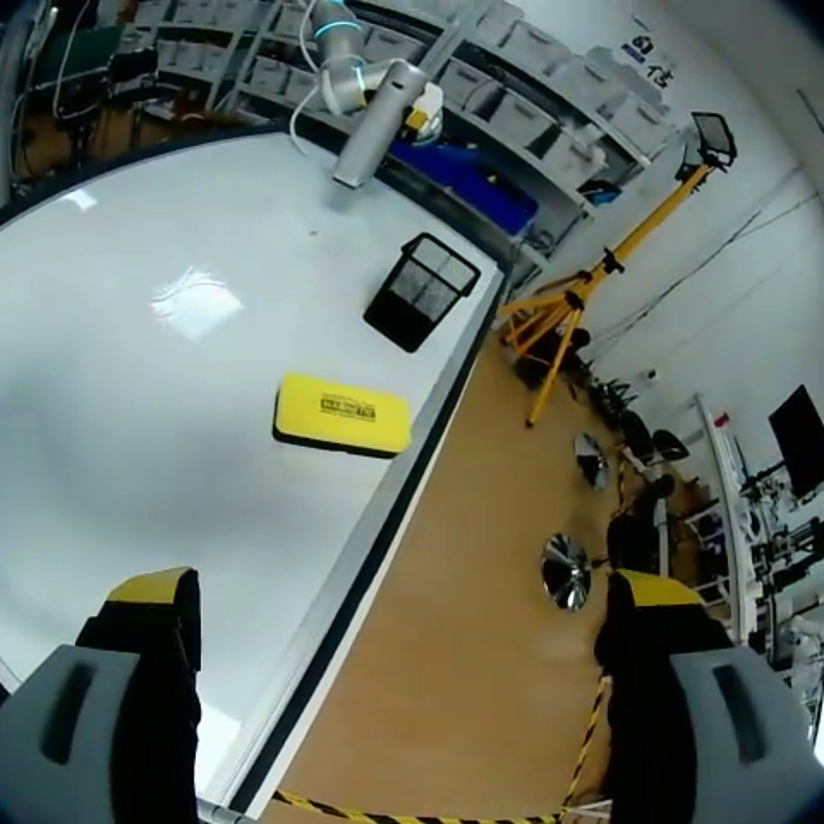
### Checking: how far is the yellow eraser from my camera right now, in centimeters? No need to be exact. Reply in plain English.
The distance from the camera to the yellow eraser is 27 centimeters.

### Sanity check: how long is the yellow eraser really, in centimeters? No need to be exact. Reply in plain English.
Physically, the yellow eraser is about 11 centimeters in length.

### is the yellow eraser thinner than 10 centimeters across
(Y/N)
Y

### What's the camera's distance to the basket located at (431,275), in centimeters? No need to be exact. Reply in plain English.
Seen from the camera, the basket located at (431,275) lies at a depth of 32 centimeters.

